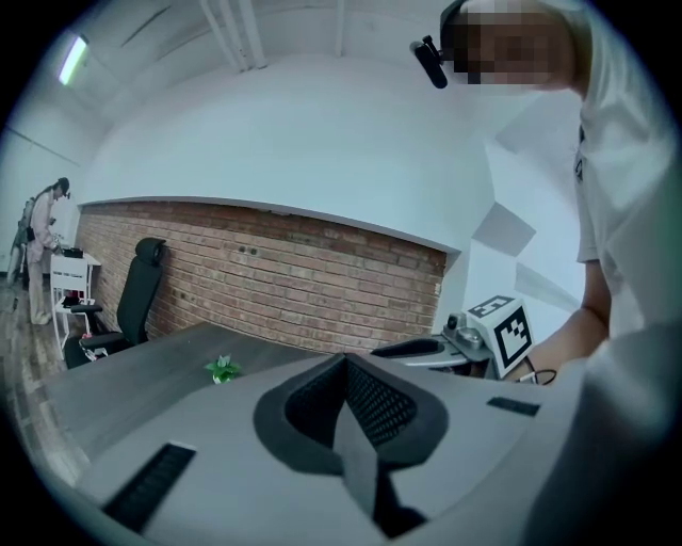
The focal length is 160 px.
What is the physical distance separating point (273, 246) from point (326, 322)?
0.485 m

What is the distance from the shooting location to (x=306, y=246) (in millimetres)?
811

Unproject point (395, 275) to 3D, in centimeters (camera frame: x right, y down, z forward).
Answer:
(28.7, 1.2, 83.0)

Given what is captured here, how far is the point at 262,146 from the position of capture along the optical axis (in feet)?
2.221

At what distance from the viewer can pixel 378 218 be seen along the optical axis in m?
0.692

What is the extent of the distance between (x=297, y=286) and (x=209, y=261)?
1.855 feet

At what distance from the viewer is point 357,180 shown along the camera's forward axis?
0.692m

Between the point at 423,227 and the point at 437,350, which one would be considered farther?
the point at 423,227

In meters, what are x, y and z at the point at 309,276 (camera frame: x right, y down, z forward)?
(-0.165, 0.017, 0.809)

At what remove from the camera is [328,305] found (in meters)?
0.810

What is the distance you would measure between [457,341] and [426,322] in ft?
2.517

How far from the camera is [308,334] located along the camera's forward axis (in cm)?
80.1

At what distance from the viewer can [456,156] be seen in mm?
737

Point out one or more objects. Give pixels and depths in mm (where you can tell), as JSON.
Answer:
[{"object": "brick wall", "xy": [276, 277], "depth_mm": 800}, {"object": "black office chair", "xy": [142, 288]}]

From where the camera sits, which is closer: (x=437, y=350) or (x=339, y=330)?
(x=437, y=350)

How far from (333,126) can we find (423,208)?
0.663 meters

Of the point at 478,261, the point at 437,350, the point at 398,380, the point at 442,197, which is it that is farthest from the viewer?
the point at 442,197

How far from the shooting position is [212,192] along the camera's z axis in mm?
657
